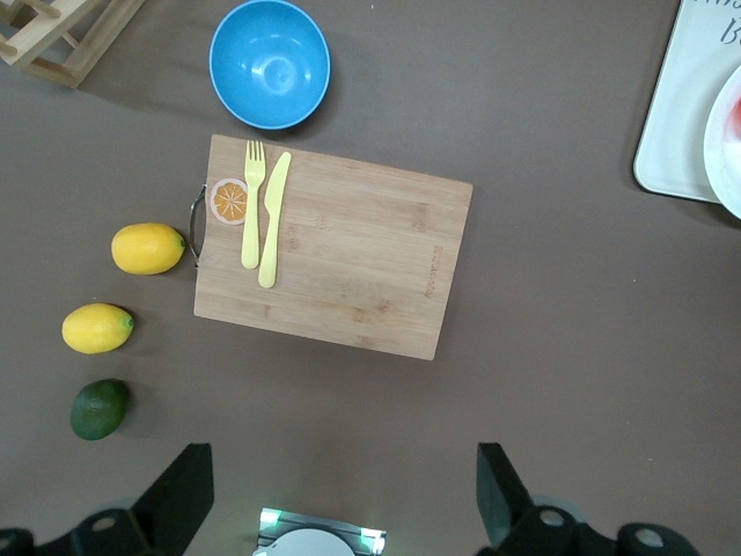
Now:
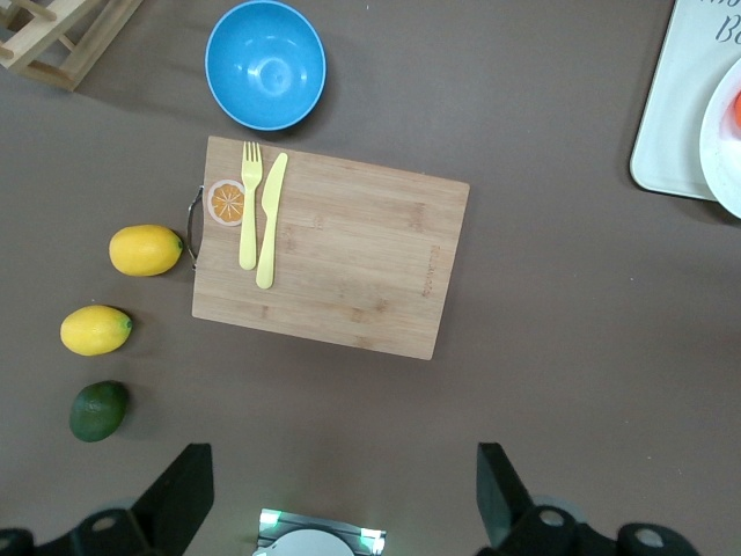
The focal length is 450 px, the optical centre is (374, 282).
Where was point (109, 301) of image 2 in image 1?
[111, 300]
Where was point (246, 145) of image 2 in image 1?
[249, 144]
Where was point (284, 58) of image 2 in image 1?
[288, 57]
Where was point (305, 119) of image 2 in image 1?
[308, 118]
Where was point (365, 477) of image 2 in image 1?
[366, 477]
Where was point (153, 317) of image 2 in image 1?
[155, 316]
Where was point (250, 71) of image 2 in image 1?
[254, 69]
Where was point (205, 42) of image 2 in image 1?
[209, 40]
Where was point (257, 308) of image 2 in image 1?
[259, 307]
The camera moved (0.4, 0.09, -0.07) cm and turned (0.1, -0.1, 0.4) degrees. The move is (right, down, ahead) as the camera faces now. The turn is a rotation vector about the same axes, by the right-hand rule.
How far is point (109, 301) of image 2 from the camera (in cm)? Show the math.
Match in image 1: (111, 300)
Lens distortion: small
With the camera's turn undone = (111, 300) rotated by (-0.1, 0.1, -0.4) degrees = (112, 303)
Parallax in x = 112 - 109 = 3 px, too small to triangulate
Depth ≈ 61.3 cm
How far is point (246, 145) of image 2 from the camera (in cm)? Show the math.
Match in image 1: (249, 144)
Lens distortion: small
With the camera's turn undone = (249, 144) rotated by (-0.1, 0.1, -0.4) degrees = (249, 146)
Parallax in x = 249 - 246 = 3 px, too small to triangulate
Depth ≈ 54.8 cm
